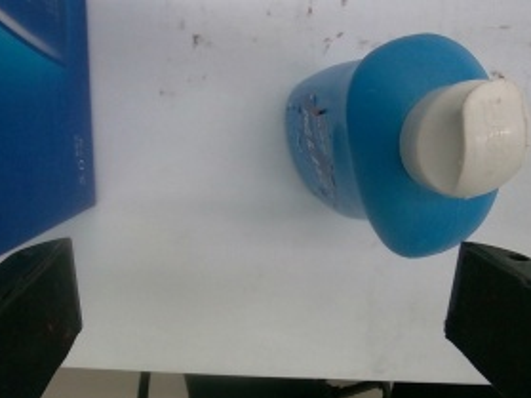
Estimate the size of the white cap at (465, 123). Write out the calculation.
True size ≈ 3.1 cm
Endpoints: (465, 82), (465, 197)
Size in the image = 197 - 82 = 115 px
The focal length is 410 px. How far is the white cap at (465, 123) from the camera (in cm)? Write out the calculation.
Depth = focal length · true size / size in the image = 410 · 3.1 / 115 = 11.1 cm
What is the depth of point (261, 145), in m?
0.301
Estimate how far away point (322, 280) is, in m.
0.325
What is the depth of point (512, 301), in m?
0.077
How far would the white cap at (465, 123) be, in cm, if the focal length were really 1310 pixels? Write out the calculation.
Depth = focal length · true size / size in the image = 1310 · 3.1 / 115 = 35.3 cm
